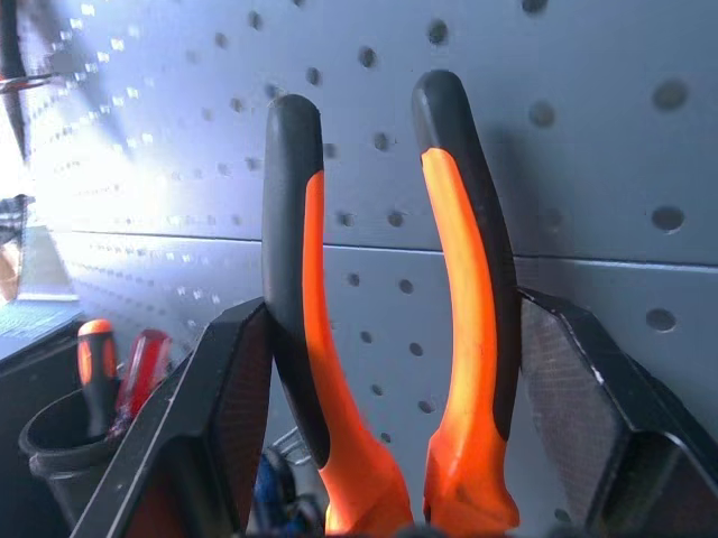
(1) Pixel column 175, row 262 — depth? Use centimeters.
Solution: 27.5 cm
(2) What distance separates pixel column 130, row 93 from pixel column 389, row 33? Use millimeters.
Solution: 175 mm
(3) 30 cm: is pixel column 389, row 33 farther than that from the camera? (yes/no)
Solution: no
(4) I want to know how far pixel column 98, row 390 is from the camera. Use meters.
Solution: 0.311 m
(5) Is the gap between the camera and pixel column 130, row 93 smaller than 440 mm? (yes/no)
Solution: yes
